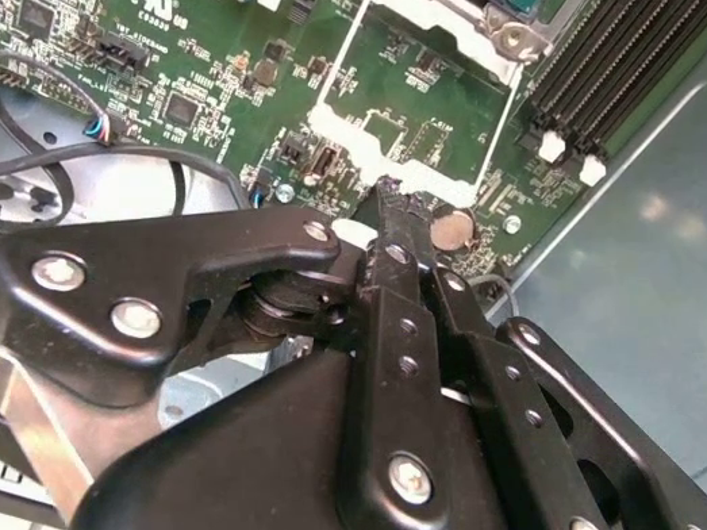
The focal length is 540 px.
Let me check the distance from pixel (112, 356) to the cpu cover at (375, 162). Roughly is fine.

Roughly 12 centimetres

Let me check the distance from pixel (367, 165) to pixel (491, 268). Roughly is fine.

Roughly 11 centimetres

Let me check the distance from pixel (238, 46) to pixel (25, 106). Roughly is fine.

Roughly 10 centimetres

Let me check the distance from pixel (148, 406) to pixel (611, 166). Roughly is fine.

Roughly 21 centimetres

